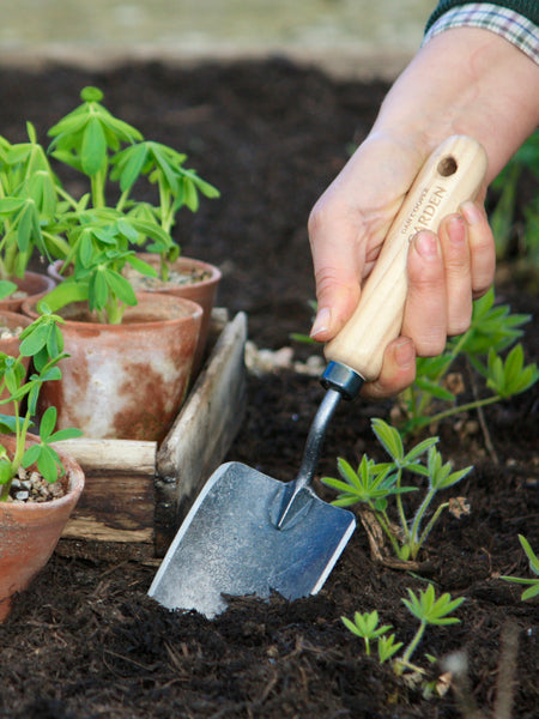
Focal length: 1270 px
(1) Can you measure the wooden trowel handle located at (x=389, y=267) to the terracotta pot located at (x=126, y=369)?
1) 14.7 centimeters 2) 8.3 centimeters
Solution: 1
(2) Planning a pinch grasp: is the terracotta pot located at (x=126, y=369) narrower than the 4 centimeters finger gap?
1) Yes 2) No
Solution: 2
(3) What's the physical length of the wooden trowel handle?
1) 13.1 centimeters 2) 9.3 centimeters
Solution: 1
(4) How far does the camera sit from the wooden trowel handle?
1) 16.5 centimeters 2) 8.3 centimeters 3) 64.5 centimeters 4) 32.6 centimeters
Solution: 3
